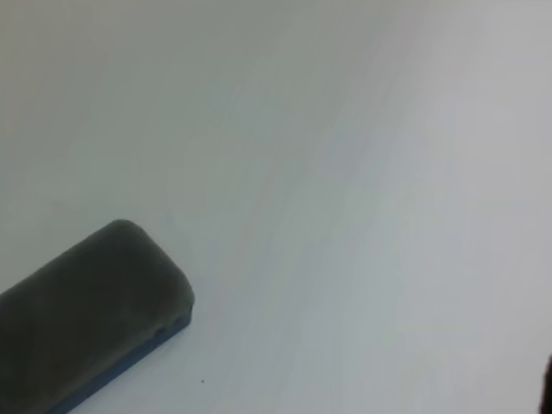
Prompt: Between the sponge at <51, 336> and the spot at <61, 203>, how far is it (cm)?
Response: 6.0 centimeters

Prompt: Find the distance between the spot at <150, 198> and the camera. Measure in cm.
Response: 33.5 centimeters

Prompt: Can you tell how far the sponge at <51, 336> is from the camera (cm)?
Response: 28.5 centimeters

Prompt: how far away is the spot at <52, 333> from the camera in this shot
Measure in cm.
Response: 28.5 centimeters

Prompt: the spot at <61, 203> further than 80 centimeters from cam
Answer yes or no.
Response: No

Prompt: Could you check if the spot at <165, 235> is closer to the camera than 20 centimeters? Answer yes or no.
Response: No

